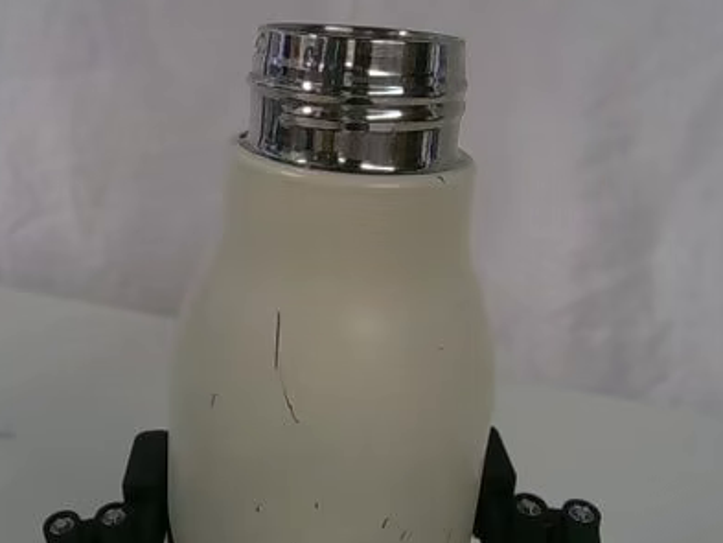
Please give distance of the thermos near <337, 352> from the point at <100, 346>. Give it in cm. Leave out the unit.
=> 37.2
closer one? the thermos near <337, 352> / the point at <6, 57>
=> thermos near <337, 352>
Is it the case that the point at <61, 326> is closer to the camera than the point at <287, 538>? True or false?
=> false
